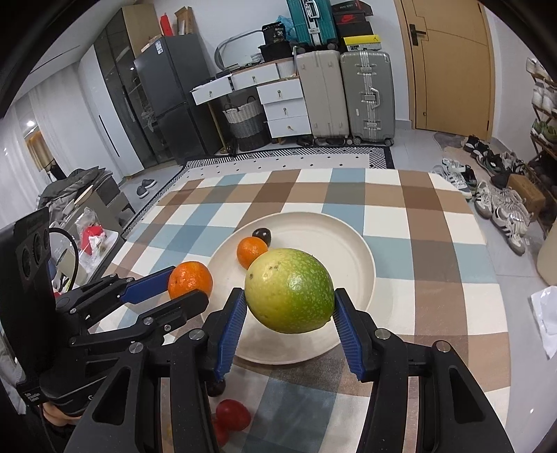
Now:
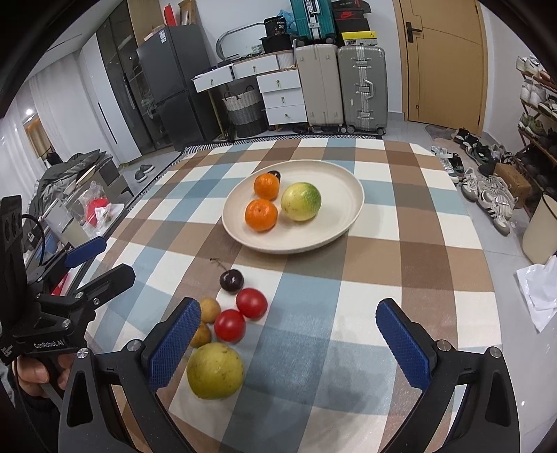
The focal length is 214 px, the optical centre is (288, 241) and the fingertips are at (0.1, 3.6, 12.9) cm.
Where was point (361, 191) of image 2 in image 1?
[371, 260]
